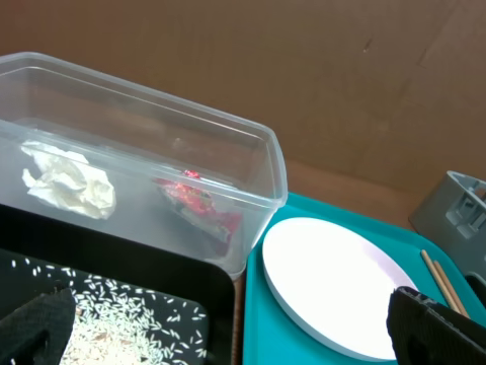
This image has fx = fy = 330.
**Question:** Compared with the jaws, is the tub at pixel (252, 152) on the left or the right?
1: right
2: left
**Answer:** 1

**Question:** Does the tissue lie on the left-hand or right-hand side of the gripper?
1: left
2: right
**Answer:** 1

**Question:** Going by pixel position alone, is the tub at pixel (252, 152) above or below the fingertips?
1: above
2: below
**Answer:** 1

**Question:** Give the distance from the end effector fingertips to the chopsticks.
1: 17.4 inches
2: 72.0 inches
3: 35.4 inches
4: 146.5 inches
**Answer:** 1

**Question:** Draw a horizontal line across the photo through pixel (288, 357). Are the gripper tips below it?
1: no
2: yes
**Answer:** 1

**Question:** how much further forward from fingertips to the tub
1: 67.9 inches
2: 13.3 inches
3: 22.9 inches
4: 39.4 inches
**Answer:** 2

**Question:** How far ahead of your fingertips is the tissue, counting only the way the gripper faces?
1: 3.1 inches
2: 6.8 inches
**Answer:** 2

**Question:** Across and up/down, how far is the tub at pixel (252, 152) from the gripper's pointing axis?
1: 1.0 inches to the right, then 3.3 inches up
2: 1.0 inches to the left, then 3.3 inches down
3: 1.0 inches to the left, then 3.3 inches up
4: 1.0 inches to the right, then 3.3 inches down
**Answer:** 4

